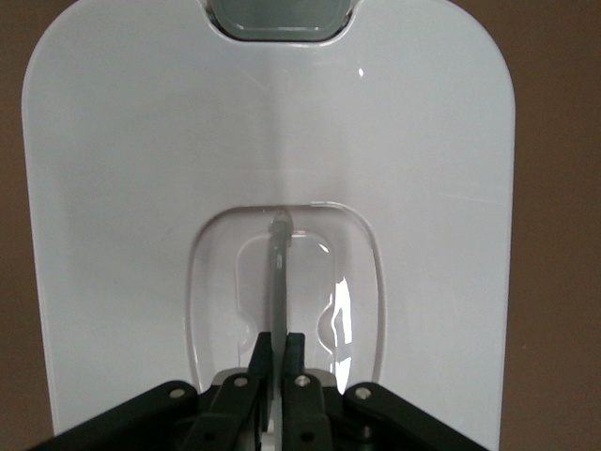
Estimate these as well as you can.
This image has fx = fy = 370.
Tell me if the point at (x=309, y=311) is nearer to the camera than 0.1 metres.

no

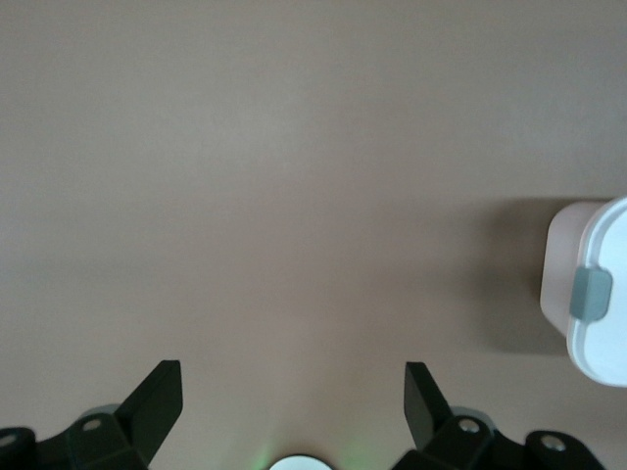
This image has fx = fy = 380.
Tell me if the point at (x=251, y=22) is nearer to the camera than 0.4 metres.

no

